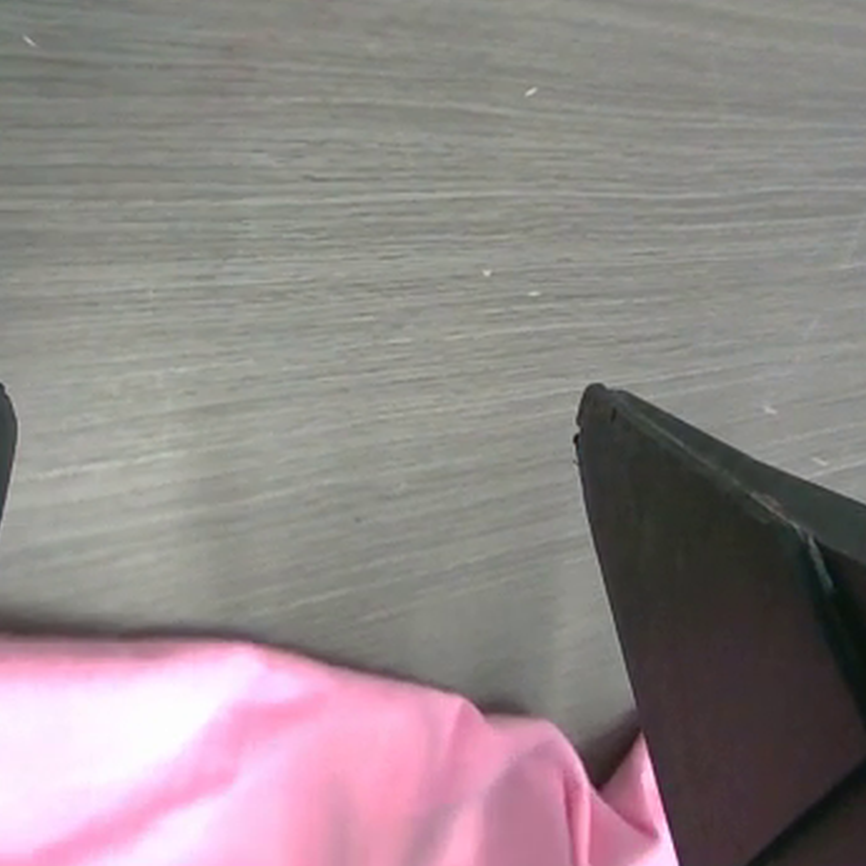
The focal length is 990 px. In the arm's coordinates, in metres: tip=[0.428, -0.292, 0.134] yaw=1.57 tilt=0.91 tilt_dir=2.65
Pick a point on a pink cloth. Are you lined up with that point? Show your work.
Pink cloth: pixel (103, 759)
Where the gripper would land if lowered straight down: (71, 323)
Error right in the picture: about 0.005 m
Error up in the picture: about -0.116 m
Picture right, in the arm's axes = (cos(yaw), sin(yaw)) = (cos(1.57), sin(1.57)) = (0.001, 1.000)
Picture up, in the arm's axes = (-sin(yaw), cos(yaw)) = (-1.000, 0.001)
Move = error right * picture right + error up * picture up = 0.005 * (0.001, 1.000) + (-0.116) * (-1.000, 0.001) = (0.116, 0.005) m
Goal = tip + move = (0.428, -0.292) + (0.116, 0.005) = (0.544, -0.287) m
Length of the move = sqrt(0.116^2 + 0.005^2) = 0.116 m
Lined up (within 0.02 m)? 0.116 >= 0.02, so no
